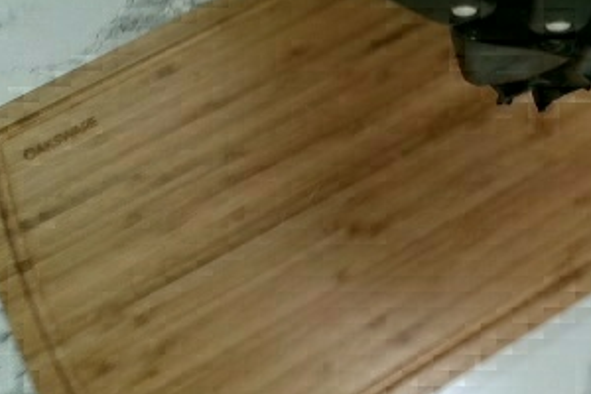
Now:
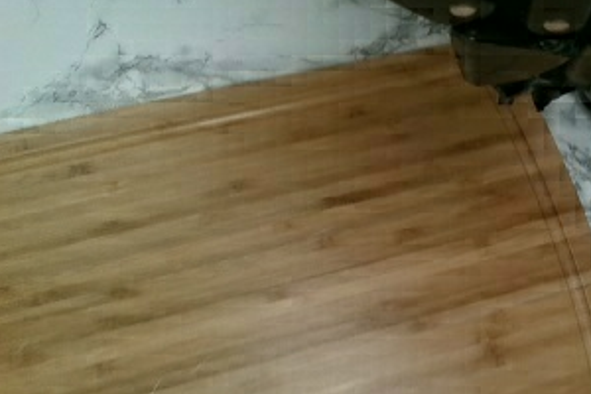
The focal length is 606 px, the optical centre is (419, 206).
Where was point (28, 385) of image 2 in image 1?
[183, 242]
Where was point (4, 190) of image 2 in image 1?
[111, 102]
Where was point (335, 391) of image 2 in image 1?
[428, 184]
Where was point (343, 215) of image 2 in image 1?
[391, 51]
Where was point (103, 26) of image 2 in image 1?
out of view
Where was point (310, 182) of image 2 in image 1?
[355, 32]
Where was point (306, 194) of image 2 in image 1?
[355, 42]
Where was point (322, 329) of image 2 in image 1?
[402, 142]
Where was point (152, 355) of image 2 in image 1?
[274, 195]
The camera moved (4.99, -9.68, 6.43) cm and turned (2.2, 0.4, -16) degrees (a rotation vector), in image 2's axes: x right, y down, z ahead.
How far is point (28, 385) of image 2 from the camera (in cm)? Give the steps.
Same point in image 1: (183, 242)
Lens distortion: small
Corrected for the turn = (183, 242) rotated by (-2.2, -0.4, 16) degrees = (174, 198)
Shift in y = 198 - 385 = -187 px
Pixels from centre = 198 - 206 = -8 px
Depth = (focal length * move down - pixels from centre * move ahead) / shift = (606 * (-9.68) - (-8) * 6.43) / (-187) = (-5866.08 - (-51.44)) / (-187) = -5814.64 / (-187) = 31.1 cm
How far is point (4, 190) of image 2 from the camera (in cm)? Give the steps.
Same point in image 1: (111, 102)
Lens distortion: small
Corrected for the turn = (111, 102) rotated by (-2.2, -0.4, 16) degrees = (146, 44)
Shift in y = 44 - 190 = -146 px
Pixels from centre = 44 - 206 = -162 px
Depth = (focal length * move down - pixels from centre * move ahead) / shift = (606 * (-9.68) - (-162) * 6.43) / (-146) = (-5866.08 - (-1041.66)) / (-146) = -4824.42 / (-146) = 33.0 cm
